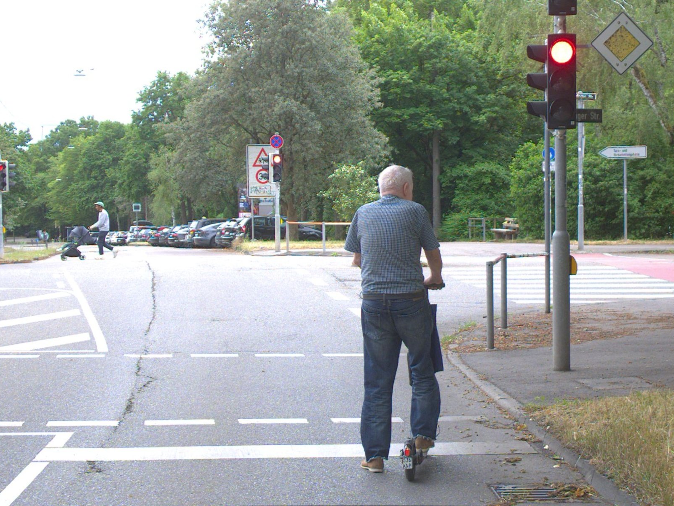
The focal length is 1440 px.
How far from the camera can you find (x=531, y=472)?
28.8ft

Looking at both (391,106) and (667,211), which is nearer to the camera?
(667,211)

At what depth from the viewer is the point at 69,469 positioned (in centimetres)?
886

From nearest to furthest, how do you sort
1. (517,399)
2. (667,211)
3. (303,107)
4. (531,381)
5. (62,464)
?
(62,464) < (517,399) < (531,381) < (667,211) < (303,107)

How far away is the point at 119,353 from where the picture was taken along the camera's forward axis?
1576cm

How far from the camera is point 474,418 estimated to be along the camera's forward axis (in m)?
11.2

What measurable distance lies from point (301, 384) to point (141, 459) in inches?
160

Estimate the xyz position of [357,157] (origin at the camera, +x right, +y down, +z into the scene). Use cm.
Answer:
(75, -353, 5391)

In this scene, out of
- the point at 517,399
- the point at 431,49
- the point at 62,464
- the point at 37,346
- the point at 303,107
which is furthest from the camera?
the point at 431,49

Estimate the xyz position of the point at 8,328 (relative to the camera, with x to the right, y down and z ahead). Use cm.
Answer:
(-421, 96, 1852)

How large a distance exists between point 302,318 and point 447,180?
43.9 m

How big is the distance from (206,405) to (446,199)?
172ft

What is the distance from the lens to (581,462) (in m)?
8.83

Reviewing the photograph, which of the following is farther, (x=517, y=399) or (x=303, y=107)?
(x=303, y=107)

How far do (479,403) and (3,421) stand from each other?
3.81 meters

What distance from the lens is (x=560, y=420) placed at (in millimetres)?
10131

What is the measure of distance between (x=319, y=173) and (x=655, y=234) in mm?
13831

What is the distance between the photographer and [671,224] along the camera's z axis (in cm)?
4534

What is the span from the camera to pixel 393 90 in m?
53.2

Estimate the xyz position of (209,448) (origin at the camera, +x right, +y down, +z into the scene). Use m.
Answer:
(-0.86, 1.31, 9.72)

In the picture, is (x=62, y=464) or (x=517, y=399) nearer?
(x=62, y=464)

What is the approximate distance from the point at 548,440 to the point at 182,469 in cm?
261

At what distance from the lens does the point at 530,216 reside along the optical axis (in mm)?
50509
